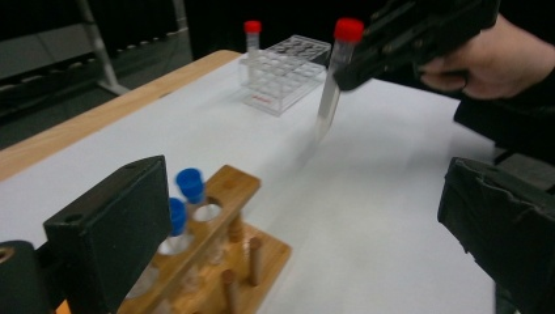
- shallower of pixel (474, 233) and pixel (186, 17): pixel (474, 233)
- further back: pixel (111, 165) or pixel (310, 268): pixel (111, 165)
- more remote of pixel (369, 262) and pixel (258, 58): pixel (258, 58)
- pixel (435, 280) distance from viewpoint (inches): 10.0
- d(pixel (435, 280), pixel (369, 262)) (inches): 2.3
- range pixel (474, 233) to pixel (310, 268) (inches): 7.9
